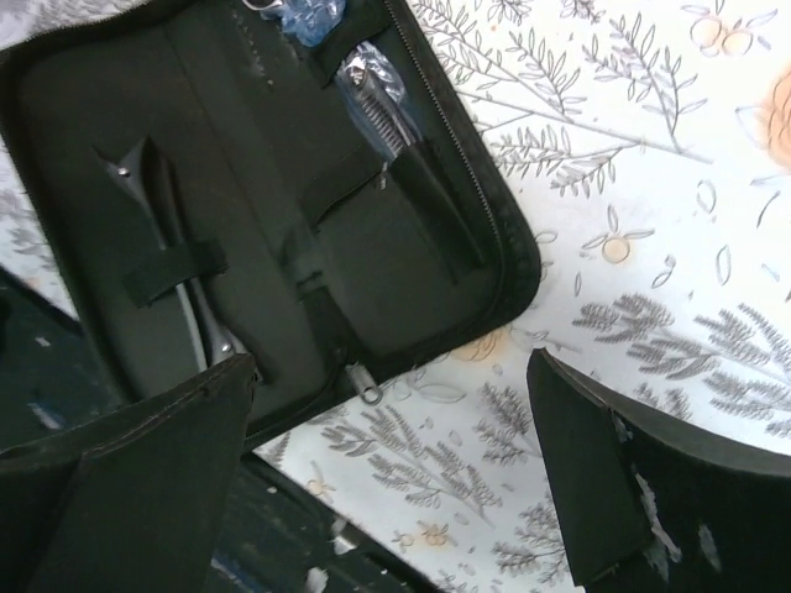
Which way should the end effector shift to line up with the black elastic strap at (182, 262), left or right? left
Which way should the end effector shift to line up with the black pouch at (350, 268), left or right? left
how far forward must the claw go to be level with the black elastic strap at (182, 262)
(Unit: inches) 2.6
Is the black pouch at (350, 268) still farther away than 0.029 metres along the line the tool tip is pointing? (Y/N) Y.
